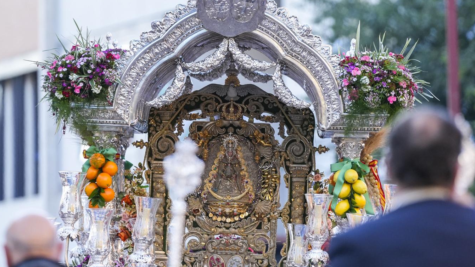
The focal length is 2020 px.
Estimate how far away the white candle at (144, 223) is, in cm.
1403.9
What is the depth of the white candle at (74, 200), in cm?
1457.0
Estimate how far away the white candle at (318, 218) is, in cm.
1423.4
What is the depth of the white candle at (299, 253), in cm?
1450.0
